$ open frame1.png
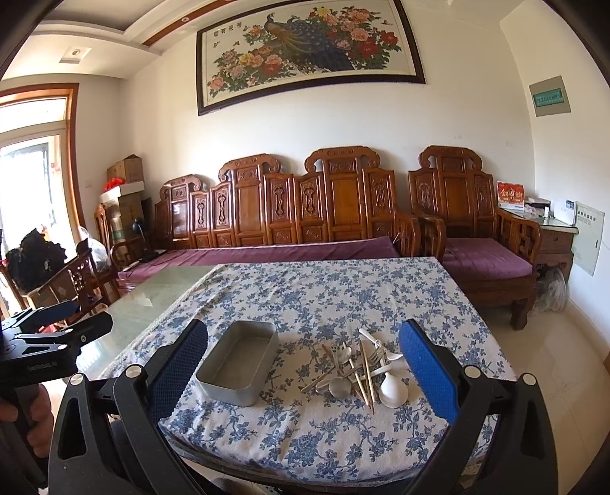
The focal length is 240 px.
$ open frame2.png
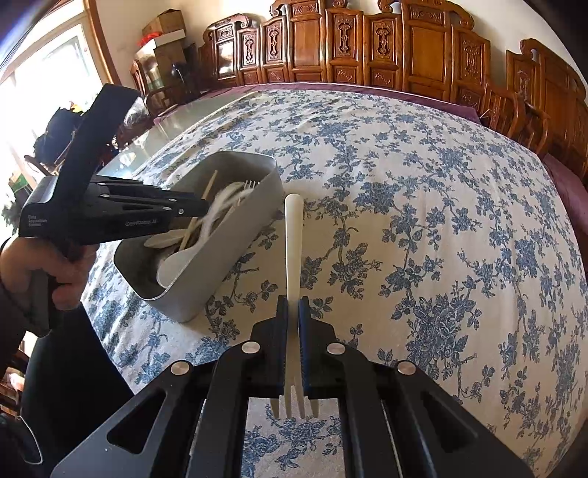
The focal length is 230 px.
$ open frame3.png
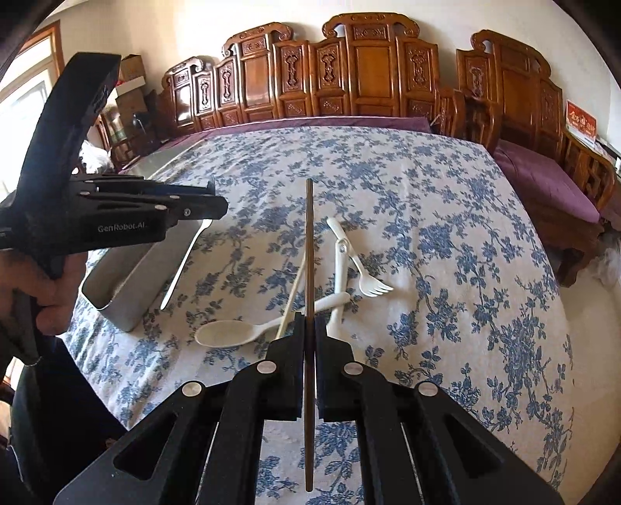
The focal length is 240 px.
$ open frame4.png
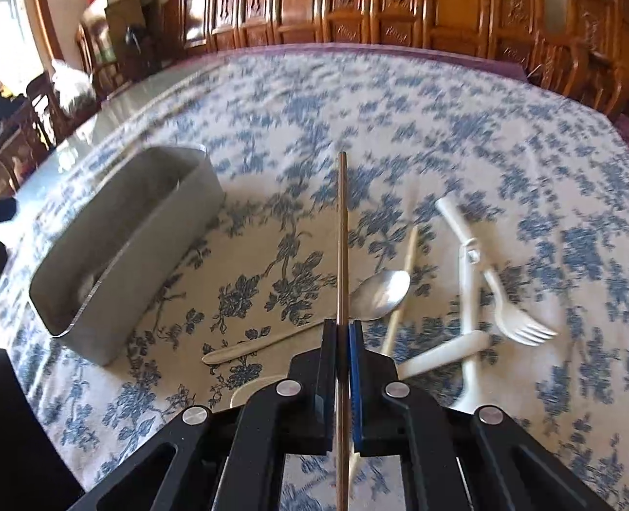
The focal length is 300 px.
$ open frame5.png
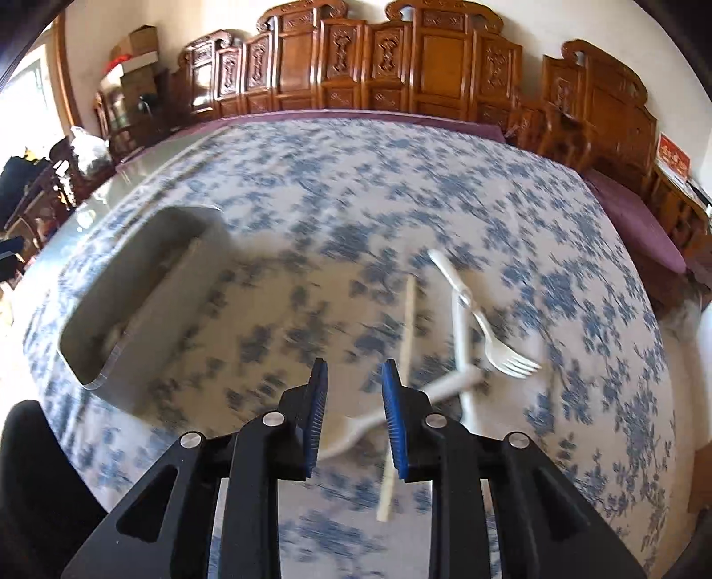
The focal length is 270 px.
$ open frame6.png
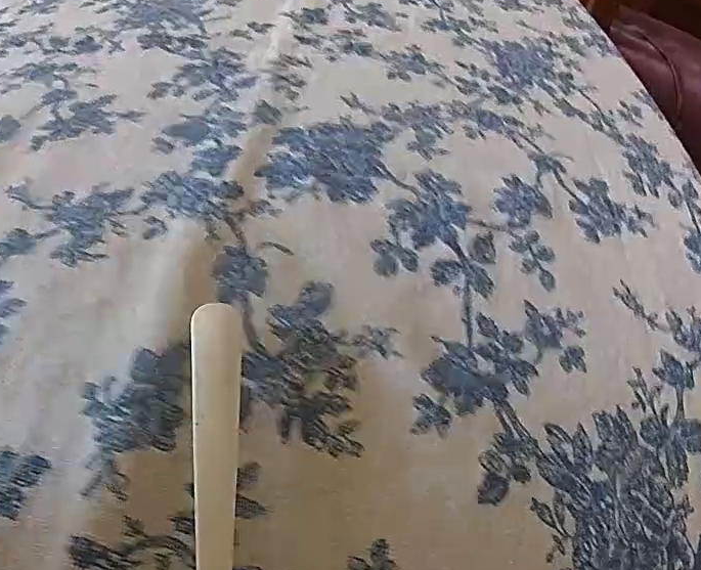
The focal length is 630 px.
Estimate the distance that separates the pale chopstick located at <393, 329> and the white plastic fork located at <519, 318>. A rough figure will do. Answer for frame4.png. Approx. 89 mm.
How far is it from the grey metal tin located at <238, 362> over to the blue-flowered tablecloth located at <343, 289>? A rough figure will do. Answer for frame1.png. Approx. 407 mm.
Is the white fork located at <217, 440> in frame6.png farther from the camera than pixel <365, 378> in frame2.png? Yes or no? Yes.
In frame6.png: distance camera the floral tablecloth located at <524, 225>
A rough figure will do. Approx. 240 mm.
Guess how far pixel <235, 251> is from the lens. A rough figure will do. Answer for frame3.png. Approx. 311 mm.
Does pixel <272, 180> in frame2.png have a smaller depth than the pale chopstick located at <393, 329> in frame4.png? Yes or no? No.
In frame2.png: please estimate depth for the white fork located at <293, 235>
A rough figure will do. Approx. 149 mm.
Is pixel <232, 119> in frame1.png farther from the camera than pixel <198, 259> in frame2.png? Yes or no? Yes.
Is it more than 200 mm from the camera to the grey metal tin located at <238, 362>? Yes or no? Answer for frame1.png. Yes.
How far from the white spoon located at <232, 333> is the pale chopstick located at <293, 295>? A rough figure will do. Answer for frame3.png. Approx. 73 mm.
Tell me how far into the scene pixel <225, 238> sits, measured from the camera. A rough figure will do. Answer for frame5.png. Approx. 240 mm.
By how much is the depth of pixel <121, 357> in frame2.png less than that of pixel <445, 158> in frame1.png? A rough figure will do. 1148 mm.
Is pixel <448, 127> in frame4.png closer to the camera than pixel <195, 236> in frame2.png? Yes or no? No.
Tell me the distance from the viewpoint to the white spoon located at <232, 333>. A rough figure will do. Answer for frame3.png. Approx. 217 mm.
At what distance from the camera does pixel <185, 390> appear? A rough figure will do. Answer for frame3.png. Approx. 64 mm.
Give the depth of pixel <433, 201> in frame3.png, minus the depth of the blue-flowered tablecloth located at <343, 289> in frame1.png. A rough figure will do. -419 mm.
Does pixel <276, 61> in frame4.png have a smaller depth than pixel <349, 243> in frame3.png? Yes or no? No.
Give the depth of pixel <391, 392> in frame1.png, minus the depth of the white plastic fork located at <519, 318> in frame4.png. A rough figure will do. 179 mm.
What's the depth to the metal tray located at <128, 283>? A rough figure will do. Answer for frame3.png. Approx. 229 mm.
